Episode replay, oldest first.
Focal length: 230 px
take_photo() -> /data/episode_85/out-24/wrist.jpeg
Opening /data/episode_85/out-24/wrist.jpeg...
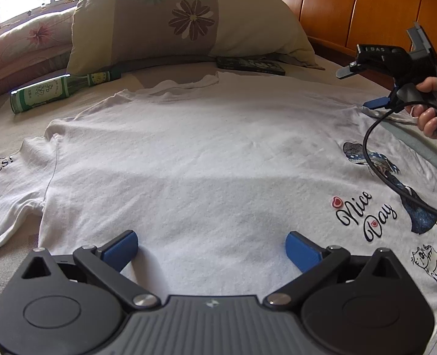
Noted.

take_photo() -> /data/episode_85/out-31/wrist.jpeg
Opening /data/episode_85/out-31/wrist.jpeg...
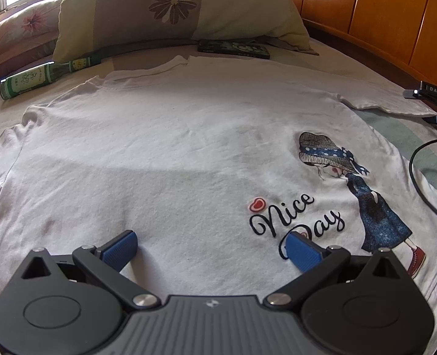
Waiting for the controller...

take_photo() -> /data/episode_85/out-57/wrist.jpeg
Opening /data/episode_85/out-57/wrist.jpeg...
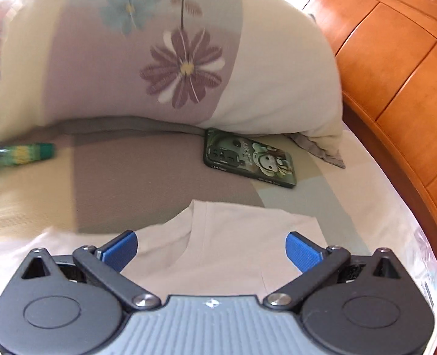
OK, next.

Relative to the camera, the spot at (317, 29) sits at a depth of 39.1 cm.
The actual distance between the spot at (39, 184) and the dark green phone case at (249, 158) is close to 30.4 cm.
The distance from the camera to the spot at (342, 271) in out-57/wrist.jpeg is 7.9 cm.
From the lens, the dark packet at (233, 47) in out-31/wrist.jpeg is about 44.9 cm away.
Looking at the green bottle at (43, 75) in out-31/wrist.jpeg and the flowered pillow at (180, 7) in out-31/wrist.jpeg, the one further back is the flowered pillow.
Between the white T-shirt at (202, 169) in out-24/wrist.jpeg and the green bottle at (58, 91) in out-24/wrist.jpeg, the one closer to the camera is the white T-shirt.
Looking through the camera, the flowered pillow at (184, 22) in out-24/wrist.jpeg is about 42.0 cm away.
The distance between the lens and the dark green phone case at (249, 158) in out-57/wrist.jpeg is 35.5 cm.
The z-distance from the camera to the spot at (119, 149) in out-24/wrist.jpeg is 22.2 cm.
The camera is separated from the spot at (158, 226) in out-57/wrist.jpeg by 23.5 cm.
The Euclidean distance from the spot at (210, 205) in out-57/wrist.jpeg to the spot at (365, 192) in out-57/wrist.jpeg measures 37.1 cm.
